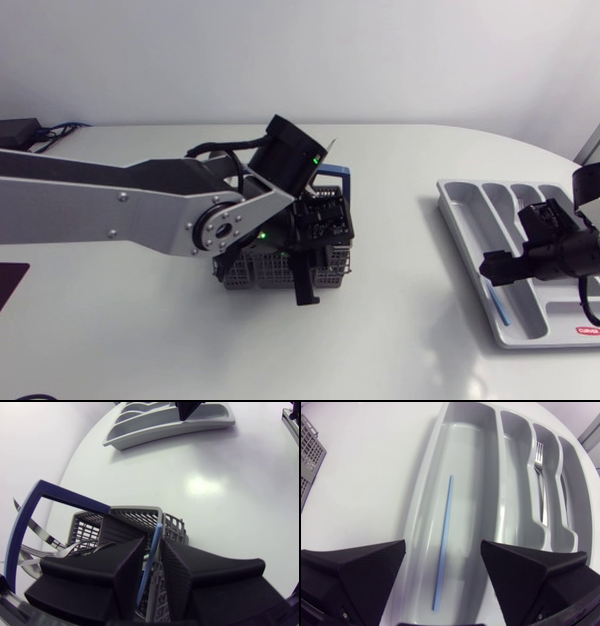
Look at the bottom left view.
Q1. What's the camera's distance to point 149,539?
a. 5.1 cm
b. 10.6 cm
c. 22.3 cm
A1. c

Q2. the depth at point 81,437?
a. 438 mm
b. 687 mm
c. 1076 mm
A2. b

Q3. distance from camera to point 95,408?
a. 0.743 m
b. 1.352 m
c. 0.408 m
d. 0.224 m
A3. a

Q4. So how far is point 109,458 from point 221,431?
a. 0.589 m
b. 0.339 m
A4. b

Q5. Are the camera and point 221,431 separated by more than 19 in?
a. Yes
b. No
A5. b

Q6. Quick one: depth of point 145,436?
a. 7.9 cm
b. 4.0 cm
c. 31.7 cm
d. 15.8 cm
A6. c

